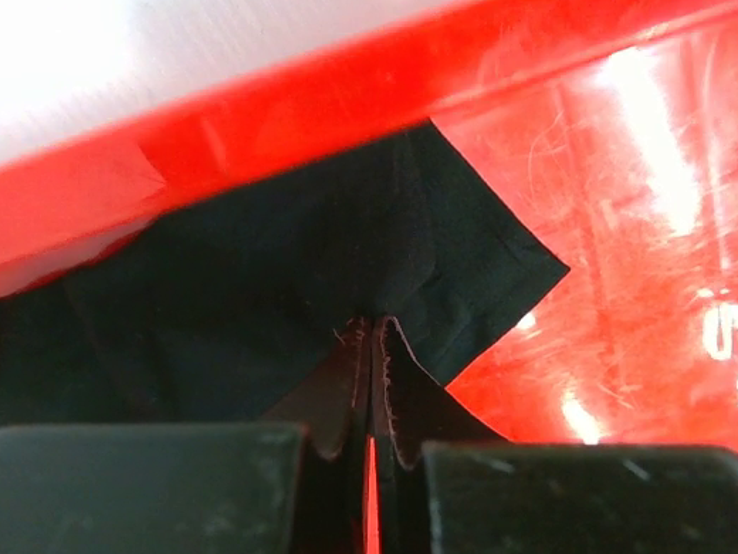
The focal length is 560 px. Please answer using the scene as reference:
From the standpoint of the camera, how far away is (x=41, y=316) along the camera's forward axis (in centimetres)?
15.8

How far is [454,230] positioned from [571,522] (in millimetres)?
132

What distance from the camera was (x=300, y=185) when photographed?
15.1cm

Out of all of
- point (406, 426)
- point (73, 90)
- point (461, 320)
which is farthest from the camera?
point (461, 320)

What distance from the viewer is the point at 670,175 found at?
0.16m

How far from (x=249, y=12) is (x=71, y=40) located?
4.6 cm

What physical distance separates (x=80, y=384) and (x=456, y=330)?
0.11 meters

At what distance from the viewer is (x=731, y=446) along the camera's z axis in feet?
0.65

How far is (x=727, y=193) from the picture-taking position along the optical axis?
16.5 cm

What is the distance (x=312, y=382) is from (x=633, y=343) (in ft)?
0.41

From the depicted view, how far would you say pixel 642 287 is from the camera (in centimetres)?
17.3

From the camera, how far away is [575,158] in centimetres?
15.7

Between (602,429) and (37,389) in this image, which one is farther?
(602,429)

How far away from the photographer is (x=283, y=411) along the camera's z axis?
0.09 meters

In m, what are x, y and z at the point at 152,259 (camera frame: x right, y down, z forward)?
(-0.060, -0.005, 0.153)

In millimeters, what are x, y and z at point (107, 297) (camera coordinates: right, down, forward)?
(-74, 6, 156)

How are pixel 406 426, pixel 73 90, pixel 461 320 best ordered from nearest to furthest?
pixel 406 426, pixel 73 90, pixel 461 320

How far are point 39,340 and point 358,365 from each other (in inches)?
4.19

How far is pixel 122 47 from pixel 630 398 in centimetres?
18.8

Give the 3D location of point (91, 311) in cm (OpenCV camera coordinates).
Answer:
(-7.9, 1.0, 15.7)

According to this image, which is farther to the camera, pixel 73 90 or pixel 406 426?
pixel 73 90

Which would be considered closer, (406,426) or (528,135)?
(406,426)

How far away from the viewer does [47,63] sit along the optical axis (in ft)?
0.46
